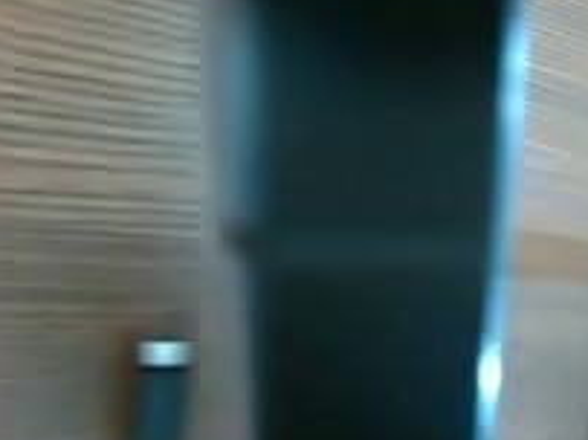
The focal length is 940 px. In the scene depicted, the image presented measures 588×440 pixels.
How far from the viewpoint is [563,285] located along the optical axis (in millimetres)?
319

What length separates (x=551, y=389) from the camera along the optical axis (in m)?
0.337

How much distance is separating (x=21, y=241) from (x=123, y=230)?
0.86 inches

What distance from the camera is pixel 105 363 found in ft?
0.699

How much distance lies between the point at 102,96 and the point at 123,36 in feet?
0.042

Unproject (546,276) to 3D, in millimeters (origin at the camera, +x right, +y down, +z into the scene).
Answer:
(84, 19, 311)

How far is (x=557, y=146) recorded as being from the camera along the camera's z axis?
0.291 meters

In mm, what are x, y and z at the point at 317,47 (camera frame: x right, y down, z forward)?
(1, -8, 43)

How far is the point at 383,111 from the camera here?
45 millimetres

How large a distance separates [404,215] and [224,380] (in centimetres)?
19.4

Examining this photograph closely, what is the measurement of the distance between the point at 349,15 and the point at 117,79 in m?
0.154

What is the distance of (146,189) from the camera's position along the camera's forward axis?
20.4cm

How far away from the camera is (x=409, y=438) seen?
0.056 m

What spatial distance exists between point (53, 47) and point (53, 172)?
2.5 centimetres

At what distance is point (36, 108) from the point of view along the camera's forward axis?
0.183 metres

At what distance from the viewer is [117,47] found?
189mm

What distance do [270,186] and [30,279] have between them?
15.7 centimetres

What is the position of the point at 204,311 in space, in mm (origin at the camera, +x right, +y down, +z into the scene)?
(-20, 21, 225)
